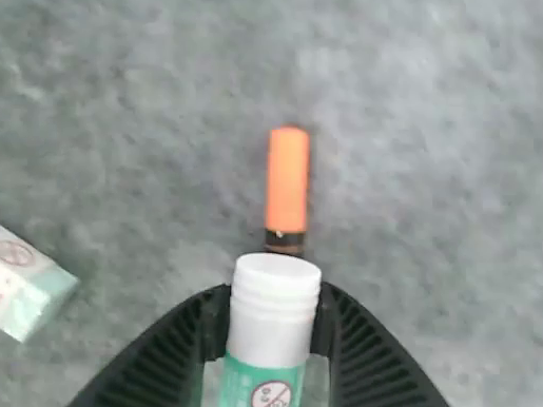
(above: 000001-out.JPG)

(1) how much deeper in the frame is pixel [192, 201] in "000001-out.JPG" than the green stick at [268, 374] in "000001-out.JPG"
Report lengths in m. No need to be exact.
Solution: Around 0.02m
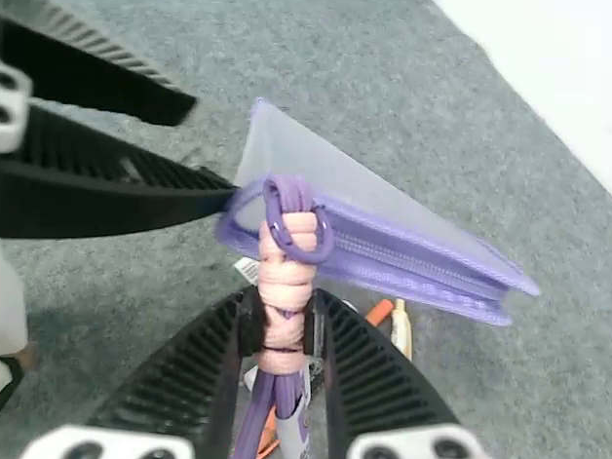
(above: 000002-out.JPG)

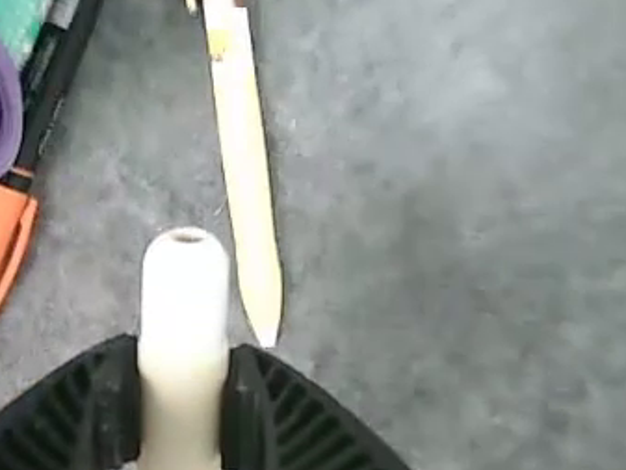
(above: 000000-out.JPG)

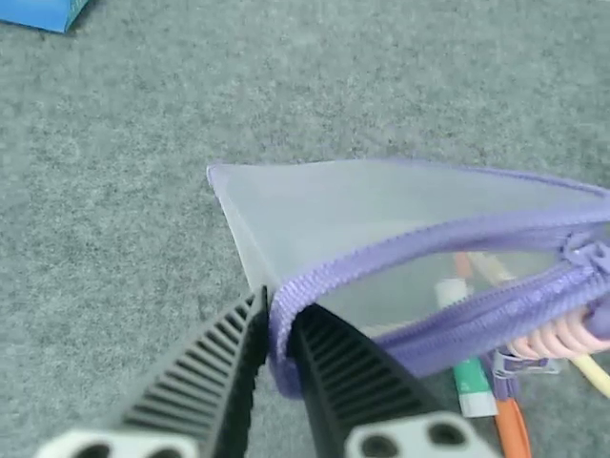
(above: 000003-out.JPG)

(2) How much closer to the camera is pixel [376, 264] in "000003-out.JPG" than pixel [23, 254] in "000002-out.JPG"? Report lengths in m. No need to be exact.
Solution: 0.16m
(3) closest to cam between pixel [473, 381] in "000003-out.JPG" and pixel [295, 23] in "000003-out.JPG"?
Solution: Pixel [473, 381] in "000003-out.JPG"
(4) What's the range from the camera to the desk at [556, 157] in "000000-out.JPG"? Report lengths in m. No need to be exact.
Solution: Around 0.23m
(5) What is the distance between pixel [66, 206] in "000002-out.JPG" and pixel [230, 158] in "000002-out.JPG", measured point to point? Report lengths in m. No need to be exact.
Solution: Around 0.24m
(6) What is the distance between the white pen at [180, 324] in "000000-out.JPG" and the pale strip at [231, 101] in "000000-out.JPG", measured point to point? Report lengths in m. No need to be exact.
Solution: Around 0.11m
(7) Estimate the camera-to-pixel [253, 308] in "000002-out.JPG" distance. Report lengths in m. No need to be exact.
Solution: Around 0.12m
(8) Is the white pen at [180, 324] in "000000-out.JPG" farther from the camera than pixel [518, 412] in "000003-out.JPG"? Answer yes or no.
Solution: No
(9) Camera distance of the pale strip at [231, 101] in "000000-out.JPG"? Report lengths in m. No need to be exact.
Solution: Around 0.21m
